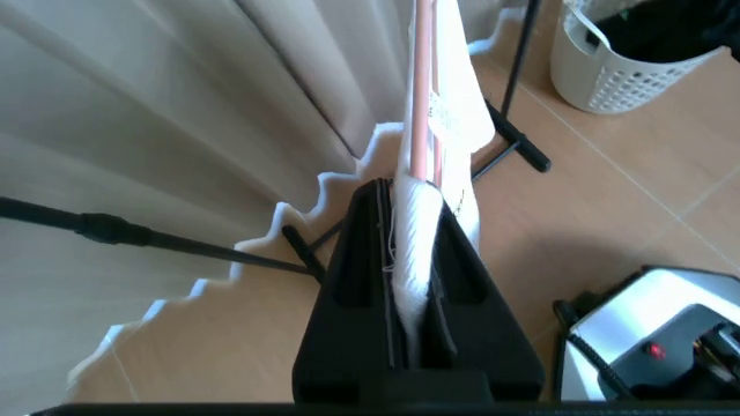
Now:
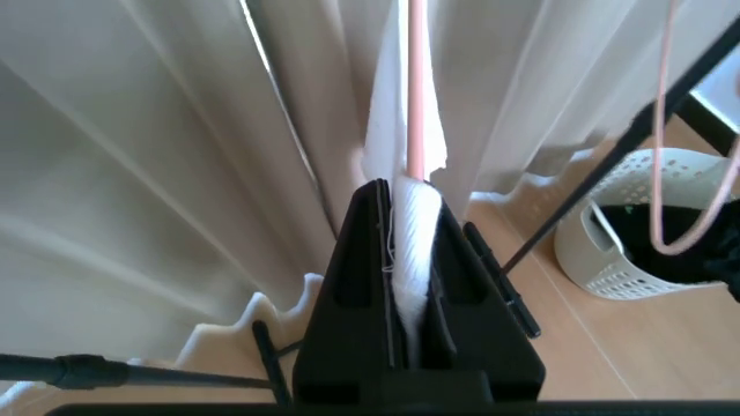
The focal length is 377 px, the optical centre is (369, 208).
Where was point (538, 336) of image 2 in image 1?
[549, 169]
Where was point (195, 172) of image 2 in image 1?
[157, 67]
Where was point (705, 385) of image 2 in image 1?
[723, 166]
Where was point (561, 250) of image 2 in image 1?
[556, 77]
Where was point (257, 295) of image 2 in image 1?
[280, 205]
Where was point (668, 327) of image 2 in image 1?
[681, 123]
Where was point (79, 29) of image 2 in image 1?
out of view
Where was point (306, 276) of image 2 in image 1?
[320, 177]
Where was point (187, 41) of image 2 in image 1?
out of view
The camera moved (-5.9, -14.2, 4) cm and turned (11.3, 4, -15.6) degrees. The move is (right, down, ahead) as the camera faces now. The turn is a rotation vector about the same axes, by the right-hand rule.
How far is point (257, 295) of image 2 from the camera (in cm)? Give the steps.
Same point in image 1: (280, 205)
Lens distortion: small
With the camera's turn undone = (280, 205) rotated by (-11.3, -4, 15.6) degrees = (245, 251)
Parallax in y = 251 - 295 = -44 px
Pixels from centre = 251 - 208 = 43 px
Depth = (focal length * move down - pixels from centre * move ahead) / parallax = (377 * (-14.2) - 43 * 4) / (-44) = (-5353.4 - 172) / (-44) = -5525.4 / (-44) = 125.6 cm
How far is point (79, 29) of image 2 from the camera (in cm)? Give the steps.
Same point in image 1: out of view, so can't triangulate
Depth ~ 33.6 cm
